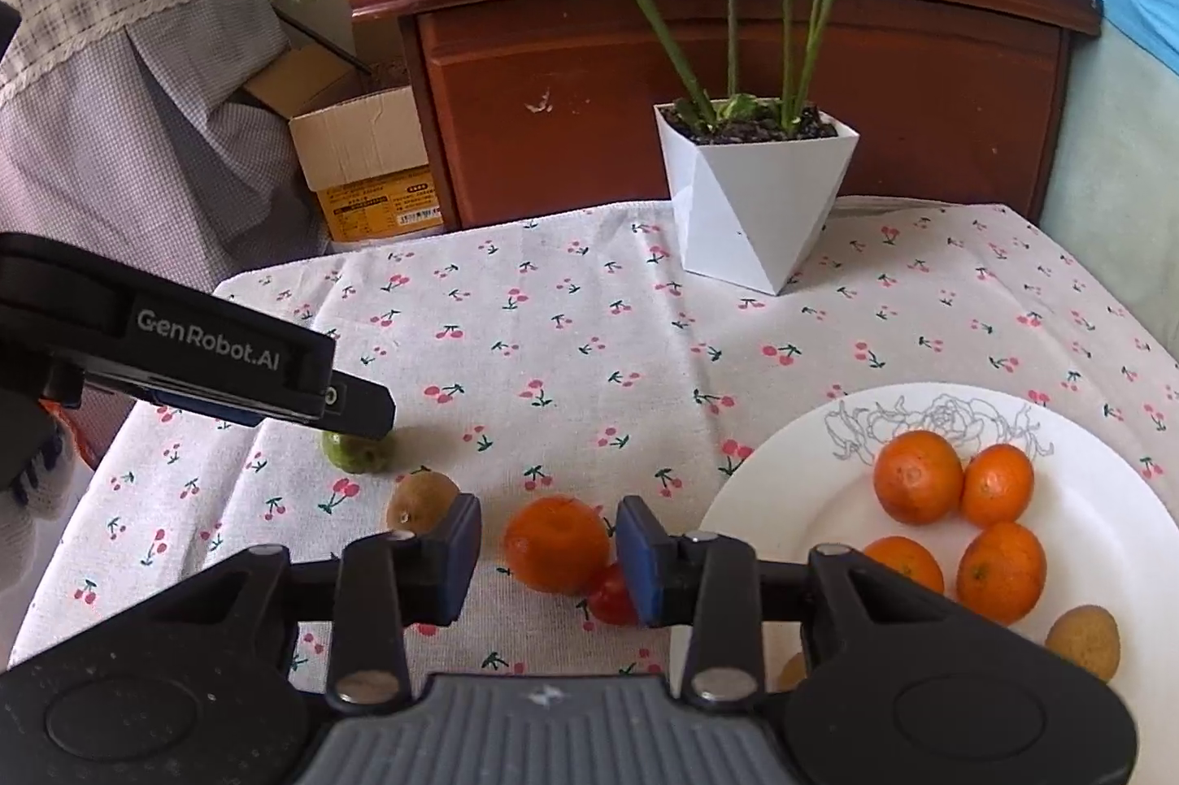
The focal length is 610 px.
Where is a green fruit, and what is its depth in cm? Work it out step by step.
Location: (347, 453)
Edges: (323, 451), (391, 456)
Span in pixels = sqrt((391 - 323)^2 + (456 - 451)^2) = 68 px
Physical span: about 2.7 cm
Distance from the camera = focal length * physical span / span in pixels = 610 * 2.7 / 68 = 24.2 cm
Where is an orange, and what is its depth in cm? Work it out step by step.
Location: (554, 540)
Edges: (551, 592), (561, 496)
Span in pixels = sqrt((561 - 551)^2 + (592 - 496)^2) = 97 px
Physical span: about 3.0 cm
Distance from the camera = focal length * physical span / span in pixels = 610 * 3.0 / 97 = 18.9 cm
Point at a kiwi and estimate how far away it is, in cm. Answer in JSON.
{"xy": [424, 496], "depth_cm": 19.3}
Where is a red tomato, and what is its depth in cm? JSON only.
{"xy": [609, 596], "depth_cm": 16.9}
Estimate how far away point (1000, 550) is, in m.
0.133
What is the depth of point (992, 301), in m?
0.264
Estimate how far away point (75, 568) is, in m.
0.198
